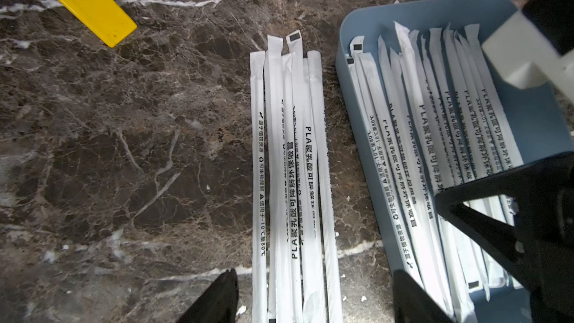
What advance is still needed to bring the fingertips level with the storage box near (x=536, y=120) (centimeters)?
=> ~13.6 cm
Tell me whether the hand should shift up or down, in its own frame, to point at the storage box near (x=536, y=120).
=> up
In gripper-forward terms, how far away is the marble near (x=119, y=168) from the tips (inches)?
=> ~3.6 in
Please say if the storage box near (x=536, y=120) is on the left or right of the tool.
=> right
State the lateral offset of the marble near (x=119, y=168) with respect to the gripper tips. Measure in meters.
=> left: 0.152 m
